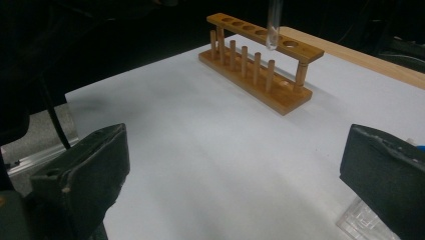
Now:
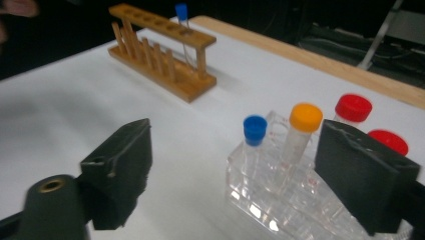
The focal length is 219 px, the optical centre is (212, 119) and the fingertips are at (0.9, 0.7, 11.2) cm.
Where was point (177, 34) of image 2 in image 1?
[281, 44]
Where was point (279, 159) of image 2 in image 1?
out of view
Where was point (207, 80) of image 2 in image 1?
[303, 93]
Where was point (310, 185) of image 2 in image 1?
out of view
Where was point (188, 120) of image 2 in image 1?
[284, 134]
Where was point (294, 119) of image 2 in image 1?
out of view
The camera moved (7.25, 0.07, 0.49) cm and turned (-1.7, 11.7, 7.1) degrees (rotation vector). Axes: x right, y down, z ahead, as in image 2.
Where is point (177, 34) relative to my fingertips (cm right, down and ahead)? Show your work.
Same point in image 1: (281, 44)
Lens distortion: small
Corrected for the turn = (281, 44) rotated by (1.7, -11.7, -7.1) degrees = (225, 35)
Disparity in x = 225 - 177 = 48 px
Pixels from centre = 225 - 212 = 13 px
Depth = (focal length * move right - pixels from centre * move ahead) / disparity = (219 * 7.25 - 13 * 0.49) / 48 = (1587.75 - 6.37) / 48 = 1581.38 / 48 = 32.9 cm
Right of the camera = (x - centre x) * depth / focal length = (177 - 212) * 32.9 / 219 = -5.3 cm
Down from the camera = (y - centre y) * depth / focal length = (34 - 119) * 32.9 / 219 = -12.8 cm
Offset = (right, down, depth) - fingertips = (-5.3, -12.8, 32.9) - (0.9, 0.7, 11.2) = (-6.2, -13.5, 21.7) cm
Would the fingertips close on that exact spot? no
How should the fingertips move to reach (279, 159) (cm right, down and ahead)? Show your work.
Same point in image 1: out of view, so can't triangulate
Estimated depth ≈ 18.5 cm
Right of the camera = (x - centre x) * depth / focal length = (279 - 212) * 18.5 / 219 = 5.7 cm
Down from the camera = (y - centre y) * depth / focal length = (159 - 119) * 18.5 / 219 = 3.4 cm
Offset = (right, down, depth) - fingertips = (5.7, 3.4, 18.5) - (0.9, 0.7, 11.2) = (4.8, 2.7, 7.3) cm
Would the fingertips close on that exact spot? no
